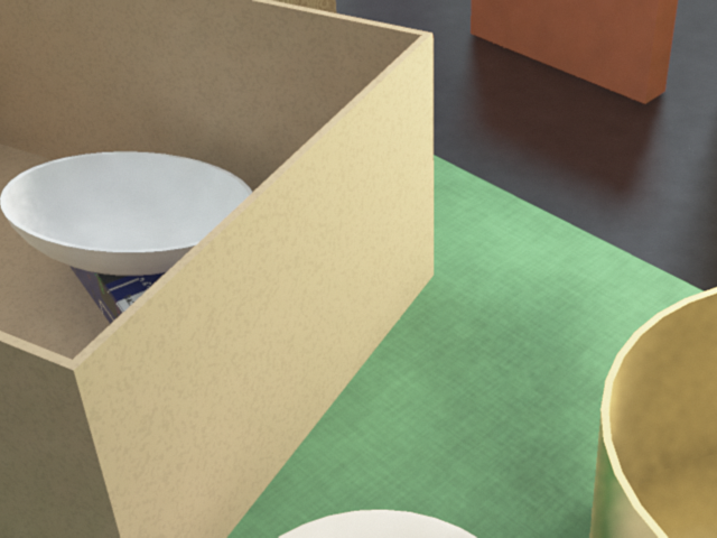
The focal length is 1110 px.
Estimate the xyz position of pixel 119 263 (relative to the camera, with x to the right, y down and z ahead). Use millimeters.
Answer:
(-131, -3, 604)

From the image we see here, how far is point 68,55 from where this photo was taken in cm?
76.5

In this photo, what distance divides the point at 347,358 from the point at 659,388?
0.591 ft

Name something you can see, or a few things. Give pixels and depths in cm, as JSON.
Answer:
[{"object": "bowl", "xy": [120, 209], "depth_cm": 71.1}]

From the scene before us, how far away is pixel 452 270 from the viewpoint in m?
0.72

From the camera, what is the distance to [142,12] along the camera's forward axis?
70.6 cm

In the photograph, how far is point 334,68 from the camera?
65.5 centimetres

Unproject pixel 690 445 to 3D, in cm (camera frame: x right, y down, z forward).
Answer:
(17.1, 9.1, 57.2)

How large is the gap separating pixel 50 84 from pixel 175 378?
0.39 m

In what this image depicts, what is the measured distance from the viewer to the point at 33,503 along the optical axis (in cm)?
49.5

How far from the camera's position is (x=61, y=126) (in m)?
0.81

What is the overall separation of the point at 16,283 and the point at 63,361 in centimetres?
33.2

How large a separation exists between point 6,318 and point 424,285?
0.26 m

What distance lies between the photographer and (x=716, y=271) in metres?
1.90

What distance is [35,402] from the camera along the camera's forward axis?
0.44m
